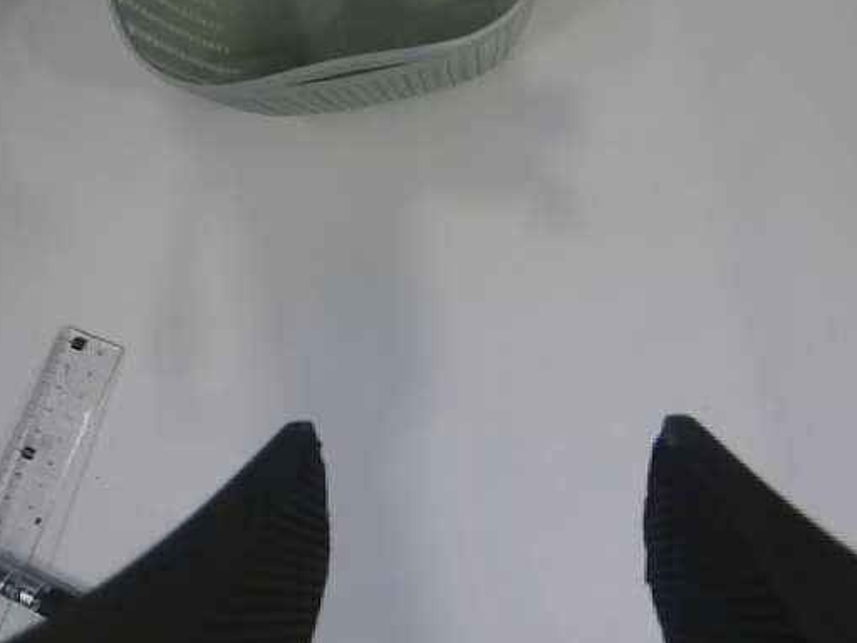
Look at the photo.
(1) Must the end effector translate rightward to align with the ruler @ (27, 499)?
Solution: nope
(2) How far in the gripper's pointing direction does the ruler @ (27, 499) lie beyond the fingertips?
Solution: I'd say 19.4cm.
